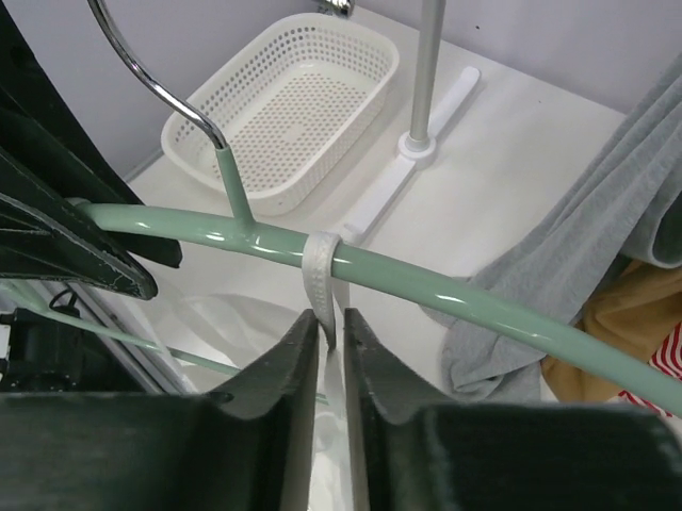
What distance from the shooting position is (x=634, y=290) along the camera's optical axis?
34.8 centimetres

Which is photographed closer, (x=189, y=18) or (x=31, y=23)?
(x=31, y=23)

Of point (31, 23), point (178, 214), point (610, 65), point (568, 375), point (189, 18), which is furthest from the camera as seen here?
point (189, 18)

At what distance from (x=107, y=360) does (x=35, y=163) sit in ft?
1.433

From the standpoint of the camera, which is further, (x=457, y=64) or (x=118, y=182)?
(x=457, y=64)

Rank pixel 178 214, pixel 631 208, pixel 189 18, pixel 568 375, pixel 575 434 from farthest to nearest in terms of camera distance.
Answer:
pixel 189 18 > pixel 568 375 > pixel 631 208 > pixel 178 214 > pixel 575 434

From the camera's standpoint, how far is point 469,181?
23.79 inches

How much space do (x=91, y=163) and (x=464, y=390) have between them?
1.346ft

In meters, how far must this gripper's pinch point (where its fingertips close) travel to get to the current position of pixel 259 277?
0.434

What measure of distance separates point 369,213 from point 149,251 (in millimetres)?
434

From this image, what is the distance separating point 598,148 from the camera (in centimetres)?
60.9

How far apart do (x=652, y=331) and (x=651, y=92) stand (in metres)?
0.218

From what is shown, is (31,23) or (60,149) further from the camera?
(31,23)

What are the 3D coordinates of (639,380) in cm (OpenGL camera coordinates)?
(8.0, -3.3, -11.0)

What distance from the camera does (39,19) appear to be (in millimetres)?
532

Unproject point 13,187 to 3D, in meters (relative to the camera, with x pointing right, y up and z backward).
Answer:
(-0.100, 0.022, -0.125)

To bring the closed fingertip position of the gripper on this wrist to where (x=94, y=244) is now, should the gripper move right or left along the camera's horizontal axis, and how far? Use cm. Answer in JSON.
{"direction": "left", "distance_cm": 7.8}

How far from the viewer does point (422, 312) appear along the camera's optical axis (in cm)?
52.1

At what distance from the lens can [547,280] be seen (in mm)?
411

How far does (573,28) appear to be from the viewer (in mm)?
601

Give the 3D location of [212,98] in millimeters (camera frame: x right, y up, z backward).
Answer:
(-201, 252, -651)

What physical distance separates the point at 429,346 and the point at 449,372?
4.3cm

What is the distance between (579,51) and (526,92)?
8.7 cm

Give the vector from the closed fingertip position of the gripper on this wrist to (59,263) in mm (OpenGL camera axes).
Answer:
(-98, 19, 0)

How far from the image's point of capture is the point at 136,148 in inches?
29.02

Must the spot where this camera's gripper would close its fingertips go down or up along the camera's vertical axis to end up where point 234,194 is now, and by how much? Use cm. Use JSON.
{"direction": "up", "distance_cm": 3.8}

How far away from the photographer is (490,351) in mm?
454
